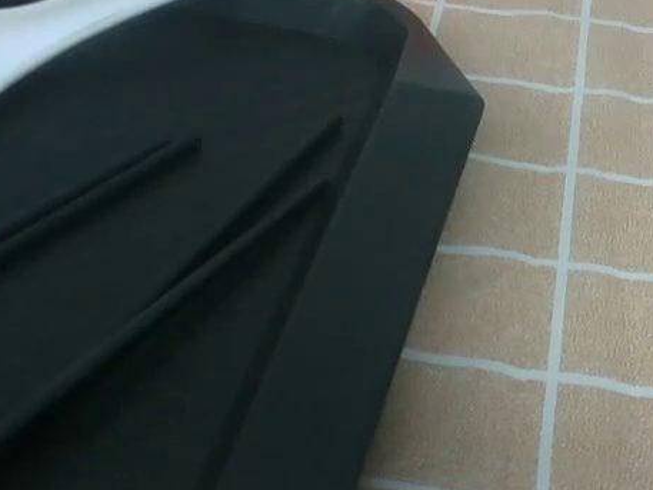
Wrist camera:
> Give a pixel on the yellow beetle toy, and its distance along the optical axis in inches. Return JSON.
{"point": null, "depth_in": null}
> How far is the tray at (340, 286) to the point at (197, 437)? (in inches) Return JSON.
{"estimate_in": 1.8}
